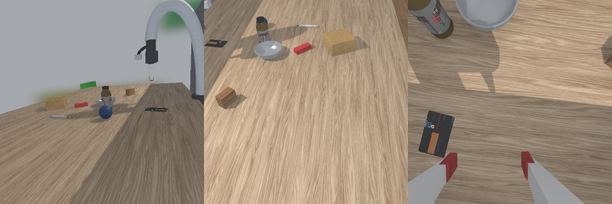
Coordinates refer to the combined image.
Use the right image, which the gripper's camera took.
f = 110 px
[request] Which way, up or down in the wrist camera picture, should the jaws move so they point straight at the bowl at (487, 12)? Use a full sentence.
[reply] In image space, the end effector points at the bowl at (487, 12) after moving up.
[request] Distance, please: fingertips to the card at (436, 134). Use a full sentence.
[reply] The separation between the fingertips and the card at (436, 134) measures 6 inches.
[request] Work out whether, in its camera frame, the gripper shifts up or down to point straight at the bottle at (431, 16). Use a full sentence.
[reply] In the camera picture, the vertical way to aim at the bottle at (431, 16) is up.
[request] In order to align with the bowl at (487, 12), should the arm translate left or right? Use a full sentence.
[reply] Relative to my fingers, the bowl at (487, 12) is on my left.
